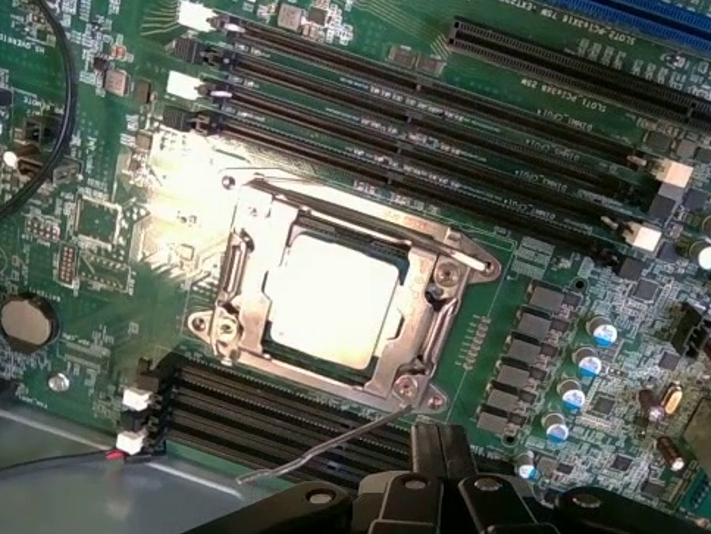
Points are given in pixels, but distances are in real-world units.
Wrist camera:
The distance of the point at (628, 481) from the point at (210, 13) is about 8.7 inches.
The z-distance from the camera to the point at (628, 481) is 8.4 inches.
The point at (28, 34) appears at a camera distance of 8.0 inches.
The camera sees the point at (69, 483) at a depth of 8.7 inches.
Depth-wise, the point at (147, 459) exceeds the point at (210, 13) by 2.3 inches.
Seen from the camera, the point at (688, 372) lies at a depth of 7.8 inches.
